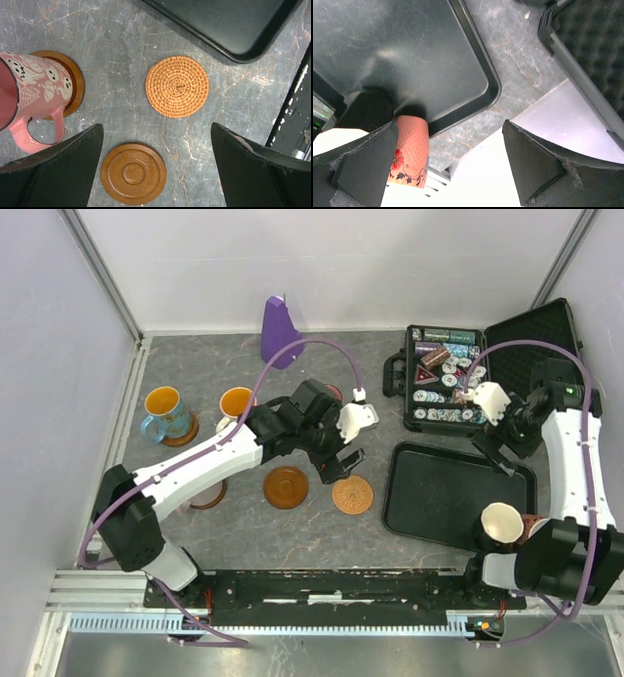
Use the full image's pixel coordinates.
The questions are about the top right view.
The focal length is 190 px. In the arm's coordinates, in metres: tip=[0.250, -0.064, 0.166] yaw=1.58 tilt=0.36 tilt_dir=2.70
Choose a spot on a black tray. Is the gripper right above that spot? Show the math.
Black tray: pixel (399, 52)
Going straight down, the gripper lands at: (434, 59)
Error right in the picture ≈ -0.050 m
Error up in the picture ≈ 0.014 m
Picture right, in the arm's axes = (cos(yaw), sin(yaw)) = (cos(1.58), sin(1.58)) = (-0.009, 1.000)
Picture up, in the arm's axes = (-sin(yaw), cos(yaw)) = (-1.000, -0.009)
Move = error right × picture right + error up × picture up = -0.050 × (-0.009, 1.000) + 0.014 × (-1.000, -0.009) = (-0.014, -0.050) m
Goal = tip + move = (0.250, -0.064) + (-0.014, -0.050) = (0.236, -0.114) m
Distance to move = √((-0.014)² + (-0.050)²) = 0.052 m
Lined up (within 0.02 m)? 0.052 ≥ 0.02, so no
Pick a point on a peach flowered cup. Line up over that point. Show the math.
Peach flowered cup: pixel (410, 150)
Going straight down, the gripper lands at: (434, 59)
Error right in the picture ≈ -0.046 m
Error up in the picture ≈ -0.104 m
Picture right, in the arm's axes = (cos(yaw), sin(yaw)) = (cos(1.58), sin(1.58)) = (-0.009, 1.000)
Picture up, in the arm's axes = (-sin(yaw), cos(yaw)) = (-1.000, -0.009)
Move = error right × picture right + error up × picture up = -0.046 × (-0.009, 1.000) + (-0.104) × (-1.000, -0.009) = (0.104, -0.045) m
Goal = tip + move = (0.250, -0.064) + (0.104, -0.045) = (0.354, -0.109) m
Distance to move = √(0.104² + (-0.045)²) = 0.113 m
Already lined up (within 0.02 m)? 0.113 ≥ 0.02, so no
